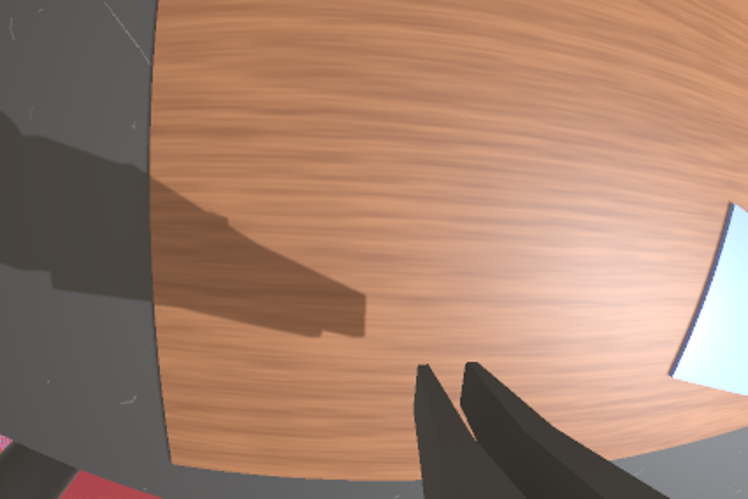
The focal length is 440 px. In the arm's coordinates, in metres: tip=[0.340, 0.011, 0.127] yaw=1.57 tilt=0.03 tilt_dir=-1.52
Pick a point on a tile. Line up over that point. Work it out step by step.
Tile: pixel (729, 313)
Going straight down, the gripper lands at: (423, 341)
Error right in the image ~ 0.162 m
Error up in the image ~ 0.004 m
Image right, in the arm's axes = (cos(yaw), sin(yaw)) = (cos(1.57), sin(1.57)) = (0.001, 1.000)
Image up, in the arm's axes = (-sin(yaw), cos(yaw)) = (-1.000, 0.001)
Move = error right * image right + error up * image up = 0.162 * (0.001, 1.000) + 0.004 * (-1.000, 0.001) = (-0.004, 0.162) m
Target = tip + move = (0.340, 0.011) + (-0.004, 0.162) = (0.336, 0.173) m
Length of the move = sqrt((-0.004)**2 + 0.162**2) = 0.162 m
Lined up before moving (within 0.02 m)? 0.162 >= 0.02, so no
